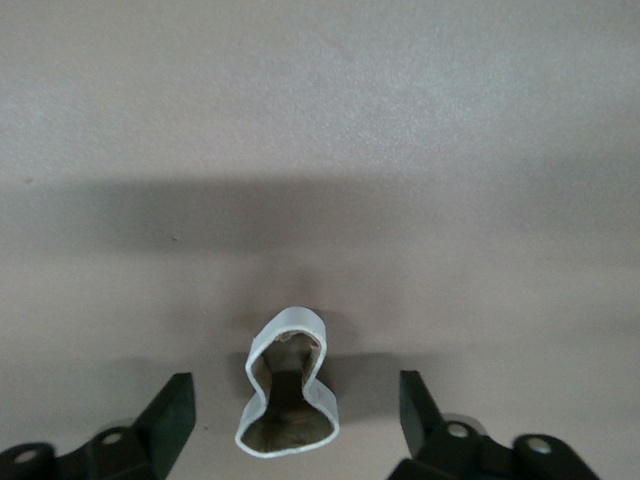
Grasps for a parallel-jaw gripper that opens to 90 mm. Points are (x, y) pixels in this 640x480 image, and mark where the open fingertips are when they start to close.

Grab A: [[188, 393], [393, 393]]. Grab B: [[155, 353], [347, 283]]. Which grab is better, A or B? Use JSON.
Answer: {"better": "A", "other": "slips"}

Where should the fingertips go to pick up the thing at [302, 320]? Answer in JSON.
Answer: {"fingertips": [[222, 378], [359, 377]]}

